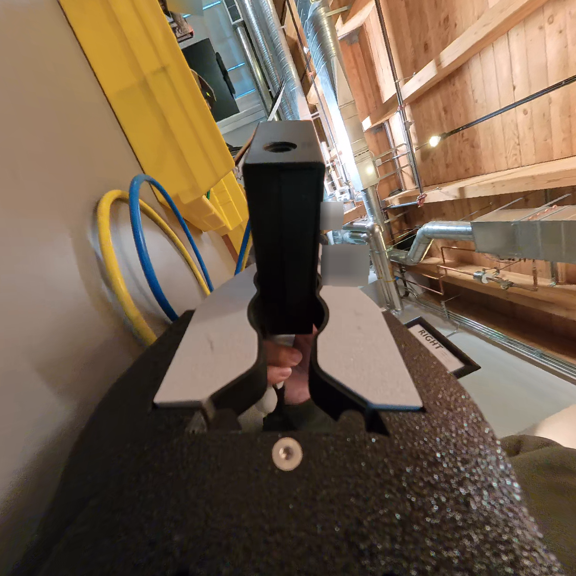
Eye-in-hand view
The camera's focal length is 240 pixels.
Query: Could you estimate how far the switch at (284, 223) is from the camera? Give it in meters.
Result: 0.085 meters
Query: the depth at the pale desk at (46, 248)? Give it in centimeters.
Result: 11.0 centimeters
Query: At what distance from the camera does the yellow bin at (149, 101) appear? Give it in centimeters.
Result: 28.3 centimeters
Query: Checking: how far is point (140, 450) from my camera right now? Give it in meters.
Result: 0.053 meters
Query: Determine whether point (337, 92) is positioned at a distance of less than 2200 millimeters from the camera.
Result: Nope
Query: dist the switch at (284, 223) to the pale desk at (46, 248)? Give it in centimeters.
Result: 11.1 centimeters
